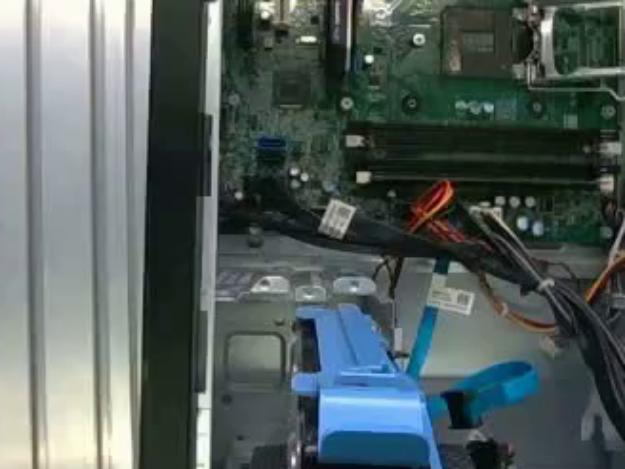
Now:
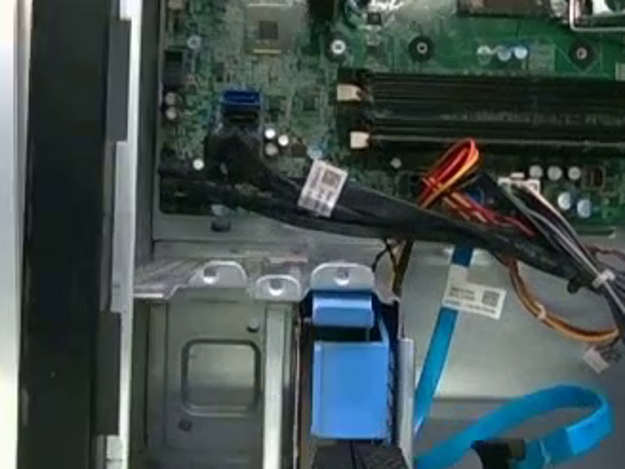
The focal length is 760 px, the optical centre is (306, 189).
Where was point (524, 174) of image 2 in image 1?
[491, 203]
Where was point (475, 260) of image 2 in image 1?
[452, 269]
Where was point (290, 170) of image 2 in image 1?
[309, 200]
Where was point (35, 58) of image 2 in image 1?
[150, 143]
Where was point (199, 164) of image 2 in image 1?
[239, 196]
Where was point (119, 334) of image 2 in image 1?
[206, 325]
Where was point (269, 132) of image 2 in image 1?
[293, 170]
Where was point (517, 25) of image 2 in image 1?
[486, 85]
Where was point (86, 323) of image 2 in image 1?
[185, 317]
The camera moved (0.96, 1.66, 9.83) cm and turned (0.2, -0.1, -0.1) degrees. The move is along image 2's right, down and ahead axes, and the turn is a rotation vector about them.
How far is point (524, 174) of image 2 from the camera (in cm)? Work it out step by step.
Match in image 1: (491, 203)
Lens distortion: small
Corrected for the turn = (491, 203) rotated by (-0.2, 0.1, 0.1) degrees = (492, 206)
Parallax in x = 492 − 524 = -32 px
Pixels from centre = 492 − 306 = 186 px
Depth = (focal length × move right − pixels from centre × move ahead) ÷ parallax = (760 × 0.96 − 186 × 9.83) ÷ (-32) = (729.6 − 1828.38) ÷ (-32) = -1098.78 ÷ (-32) = 34.3 cm
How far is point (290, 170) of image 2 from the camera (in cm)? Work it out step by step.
Match in image 1: (309, 200)
Lens distortion: small
Corrected for the turn = (309, 200) rotated by (-0.2, 0.1, 0.1) degrees = (310, 203)
Parallax in y = 203 − 170 = 33 px
Pixels from centre = 203 − 189 = 14 px
Depth = (focal length × move down − pixels from centre × move ahead) ÷ parallax = (760 × 1.66 − 14 × 9.83) ÷ 33 = (1261.6 − 137.62) ÷ 33 = 1123.98 ÷ 33 = 34.1 cm
